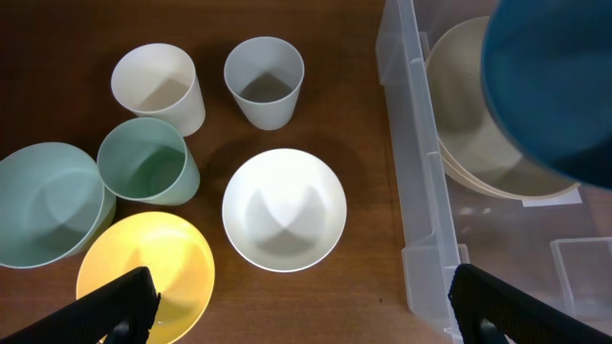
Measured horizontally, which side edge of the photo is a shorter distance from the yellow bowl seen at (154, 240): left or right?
Left
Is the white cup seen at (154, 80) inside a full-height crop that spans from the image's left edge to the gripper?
Yes
